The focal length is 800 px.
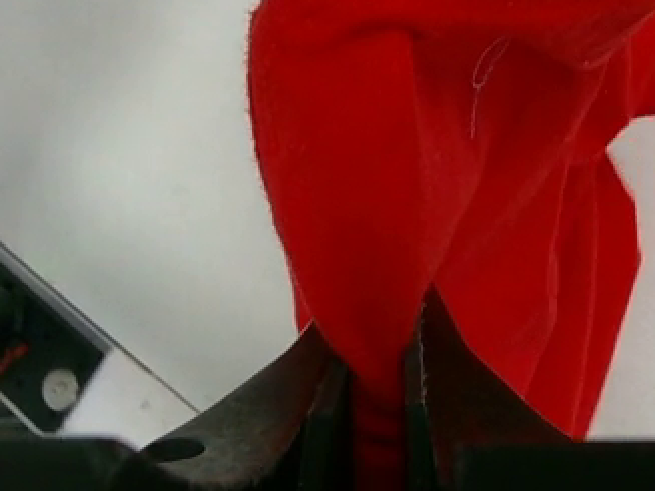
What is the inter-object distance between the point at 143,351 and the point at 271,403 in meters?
0.512

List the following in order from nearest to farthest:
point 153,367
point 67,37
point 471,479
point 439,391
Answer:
point 471,479 < point 439,391 < point 153,367 < point 67,37

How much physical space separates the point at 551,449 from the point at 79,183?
63.6 cm

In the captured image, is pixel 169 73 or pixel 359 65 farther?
pixel 169 73

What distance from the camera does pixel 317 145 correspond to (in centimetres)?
10.4

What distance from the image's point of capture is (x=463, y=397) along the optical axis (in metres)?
0.088

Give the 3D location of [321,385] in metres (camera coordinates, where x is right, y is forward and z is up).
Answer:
(0.000, 0.094, -0.016)

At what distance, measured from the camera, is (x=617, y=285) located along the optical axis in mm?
441

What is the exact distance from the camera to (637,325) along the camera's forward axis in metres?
0.446

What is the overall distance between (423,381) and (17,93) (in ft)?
2.158

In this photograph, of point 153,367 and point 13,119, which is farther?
point 13,119

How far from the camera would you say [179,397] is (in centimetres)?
56.5

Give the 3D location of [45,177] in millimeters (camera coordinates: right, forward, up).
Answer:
(-221, 650, 55)

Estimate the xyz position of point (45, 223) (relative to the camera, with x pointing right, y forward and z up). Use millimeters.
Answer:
(-218, 642, 18)

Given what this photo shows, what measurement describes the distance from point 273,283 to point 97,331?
0.475 feet

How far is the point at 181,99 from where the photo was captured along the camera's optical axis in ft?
1.995

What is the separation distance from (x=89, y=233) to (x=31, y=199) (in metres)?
0.067

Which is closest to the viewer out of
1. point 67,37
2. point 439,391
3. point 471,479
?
point 471,479

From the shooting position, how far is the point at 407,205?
10.7 centimetres

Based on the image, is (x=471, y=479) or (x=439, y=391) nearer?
(x=471, y=479)

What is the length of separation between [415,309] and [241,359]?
451 mm

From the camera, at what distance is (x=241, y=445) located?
0.250 feet

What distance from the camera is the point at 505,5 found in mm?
113
